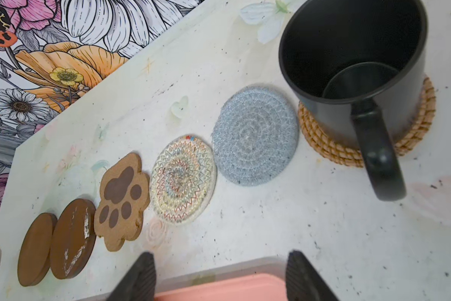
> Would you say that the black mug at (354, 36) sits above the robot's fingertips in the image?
Yes.
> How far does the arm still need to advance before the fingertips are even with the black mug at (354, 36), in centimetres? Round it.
14 cm or so.
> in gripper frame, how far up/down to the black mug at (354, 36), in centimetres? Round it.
For the arm to point straight at the black mug at (354, 36), its up/down shift in the gripper's frame is 5 cm up.
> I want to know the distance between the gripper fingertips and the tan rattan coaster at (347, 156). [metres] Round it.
Around 0.17 m to the tan rattan coaster at (347, 156).
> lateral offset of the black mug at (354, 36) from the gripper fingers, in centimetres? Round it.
11 cm to the right, approximately.
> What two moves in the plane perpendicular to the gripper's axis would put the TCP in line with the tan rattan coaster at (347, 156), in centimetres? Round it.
To line the gripper up with the tan rattan coaster at (347, 156) in its own frame, it should move 11 cm to the right and 4 cm down.
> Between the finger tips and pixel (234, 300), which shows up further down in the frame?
In the frame, pixel (234, 300) appears further down.
